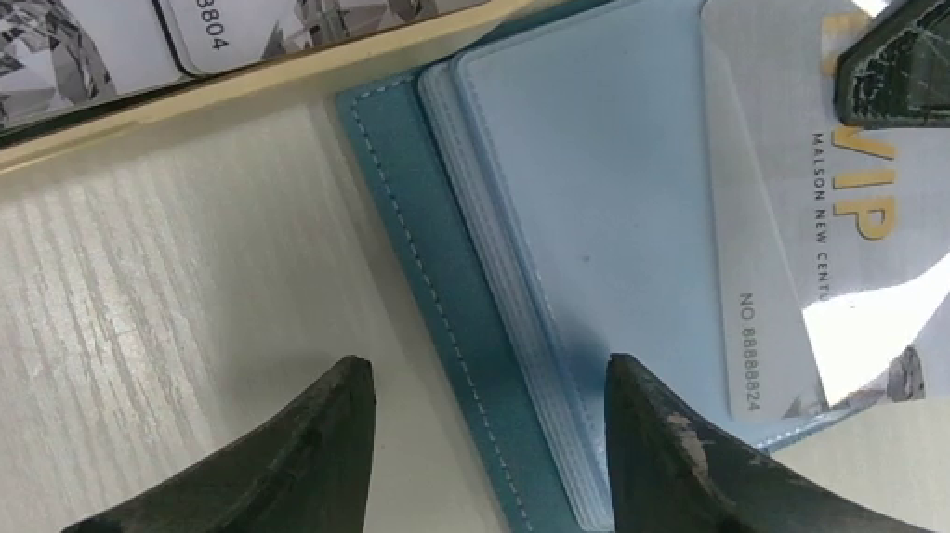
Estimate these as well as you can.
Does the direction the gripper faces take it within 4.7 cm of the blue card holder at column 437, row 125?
Yep
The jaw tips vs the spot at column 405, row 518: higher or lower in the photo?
Higher
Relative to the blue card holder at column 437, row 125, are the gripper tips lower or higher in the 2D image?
Lower
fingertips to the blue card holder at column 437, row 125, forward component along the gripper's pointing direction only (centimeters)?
3.0
